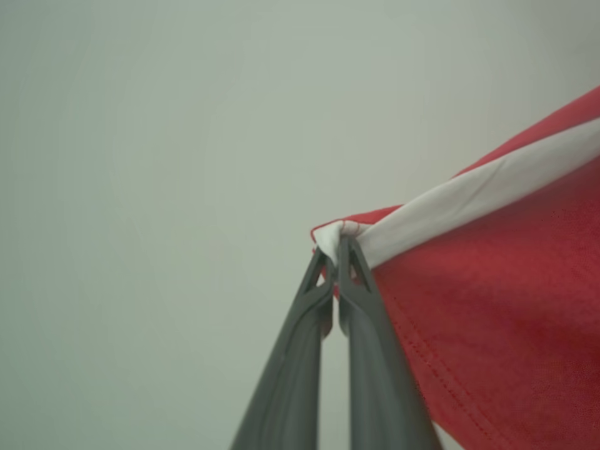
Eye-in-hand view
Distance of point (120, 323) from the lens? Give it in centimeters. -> 37 centimeters
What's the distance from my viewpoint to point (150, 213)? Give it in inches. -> 15 inches
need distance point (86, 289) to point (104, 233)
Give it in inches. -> 3 inches
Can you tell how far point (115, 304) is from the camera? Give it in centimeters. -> 37 centimeters
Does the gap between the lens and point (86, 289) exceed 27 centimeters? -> yes
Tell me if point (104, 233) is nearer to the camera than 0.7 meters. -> yes
